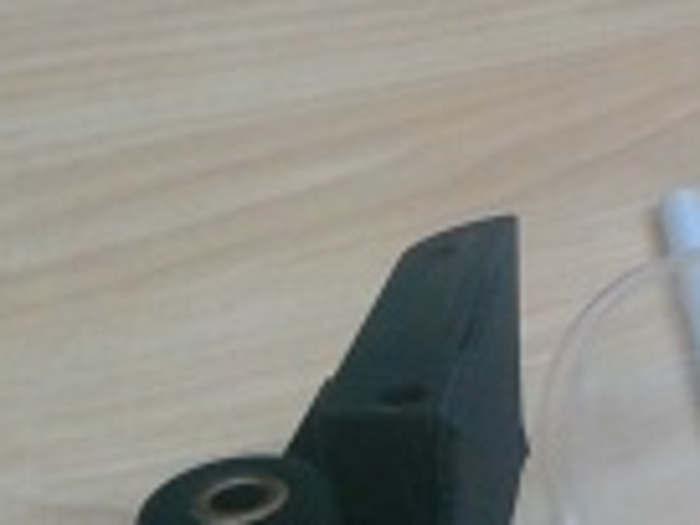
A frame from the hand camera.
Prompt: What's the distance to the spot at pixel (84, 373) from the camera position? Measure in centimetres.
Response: 25.6

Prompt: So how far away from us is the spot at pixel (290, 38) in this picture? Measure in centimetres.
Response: 32.6

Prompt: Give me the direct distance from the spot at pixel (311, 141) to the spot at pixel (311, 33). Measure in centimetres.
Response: 4.2

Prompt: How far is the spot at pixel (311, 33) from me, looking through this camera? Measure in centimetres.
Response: 32.8

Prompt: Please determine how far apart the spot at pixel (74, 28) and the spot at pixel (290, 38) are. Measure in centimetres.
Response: 5.6

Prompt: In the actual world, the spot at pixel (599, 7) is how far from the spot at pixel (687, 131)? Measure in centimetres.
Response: 5.7

